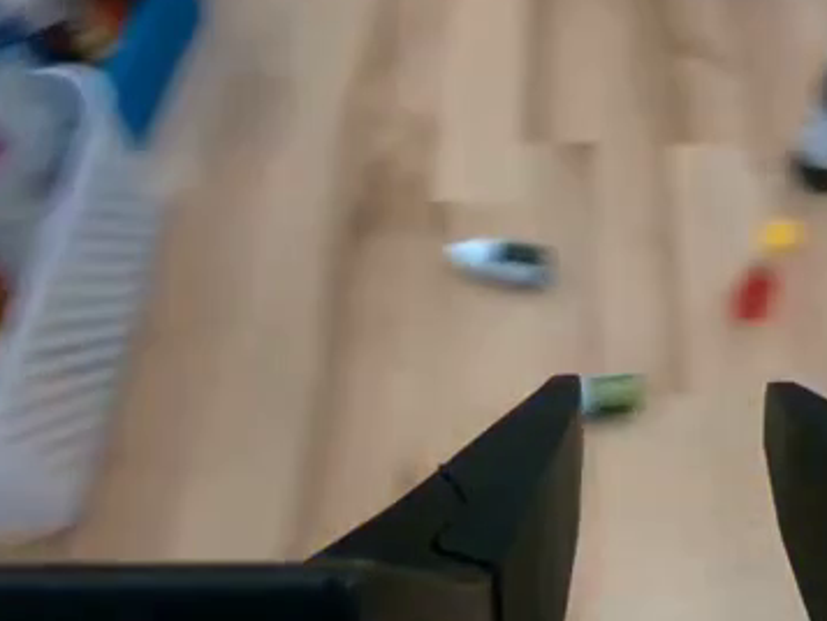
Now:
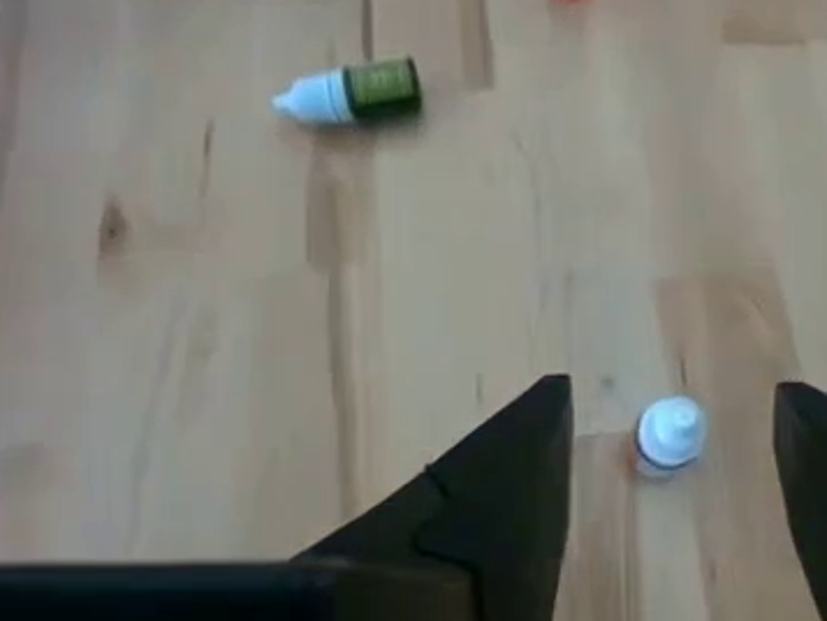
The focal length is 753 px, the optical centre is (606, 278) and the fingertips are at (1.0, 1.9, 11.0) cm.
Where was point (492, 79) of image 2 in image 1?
[684, 384]
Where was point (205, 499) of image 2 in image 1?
out of view
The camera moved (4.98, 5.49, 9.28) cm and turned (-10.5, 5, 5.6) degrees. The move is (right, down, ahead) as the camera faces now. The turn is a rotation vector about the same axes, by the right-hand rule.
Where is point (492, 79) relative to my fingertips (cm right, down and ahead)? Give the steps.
In image 1: (684, 384)
Lens distortion: small
Without the rotation = (684, 384) rotated by (10.5, -5, -5.6) degrees = (621, 240)
Parallax in y = 240 - 79 = 161 px
Pixels from centre = 240 - 278 = -38 px
Depth = (focal length * move down - pixels from centre * move ahead) / parallax = (753 * 5.49 - (-38) * 9.28) / 161 = (4133.97 - (-352.64)) / 161 = 4486.61 / 161 = 27.9 cm
Right of the camera = (x - centre x) * depth / focal length = (492 - 606) * 27.9 / 753 = -4.2 cm
Down from the camera = (y - centre y) * depth / focal length = (79 - 278) * 27.9 / 753 = -7.4 cm
Offset = (right, down, depth) - fingertips = (-4.2, -7.4, 27.9) - (1.0, 1.9, 11.0) = (-5.2, -9.3, 16.9) cm
Is that point where the fingertips would close? no
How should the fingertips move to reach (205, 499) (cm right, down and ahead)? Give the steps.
In image 1: out of view, so can't triangulate
Estimated depth ≈ 21.1 cm
Right of the camera ≈ -11.4 cm
Down from the camera ≈ 6.3 cm
Offset = (right, down, depth) - fingertips = (-11.4, 6.3, 21.1) - (1.0, 1.9, 11.0) = (-12.4, 4.4, 10.1) cm
Is that point where the fingertips would close? no
